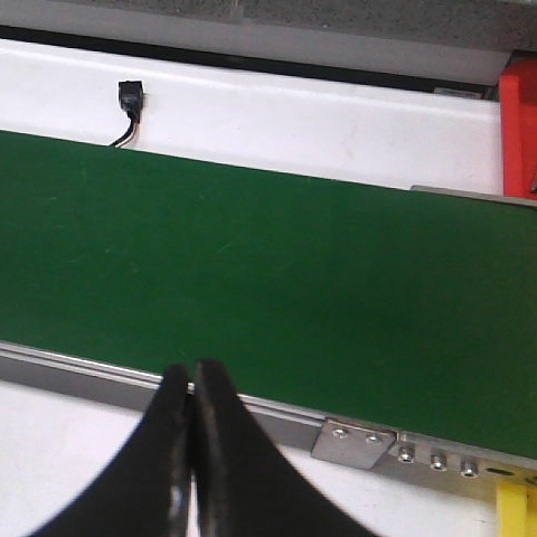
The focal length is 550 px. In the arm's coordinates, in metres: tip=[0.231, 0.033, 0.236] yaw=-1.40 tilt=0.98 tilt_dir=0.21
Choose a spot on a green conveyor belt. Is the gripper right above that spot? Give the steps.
Green conveyor belt: pixel (387, 307)
Going straight down, the gripper lands at: (229, 535)
Error right in the picture ≈ 0.091 m
Error up in the picture ≈ 0.107 m
Picture right, in the arm's axes = (cos(yaw), sin(yaw)) = (cos(-1.40), sin(-1.40)) = (0.170, -0.985)
Picture up, in the arm's axes = (-sin(yaw), cos(yaw)) = (0.985, 0.170)
Move = error right · picture right + error up · picture up = 0.091 · (0.170, -0.985) + 0.107 · (0.985, 0.170) = (0.121, -0.071) m
New position = tip + move = (0.231, 0.033) + (0.121, -0.071) = (0.352, -0.038) m
Length of the move = √(0.121² + (-0.071)²) = 0.140 m
Lined up (within 0.02 m)? 0.140 ≥ 0.02, so no
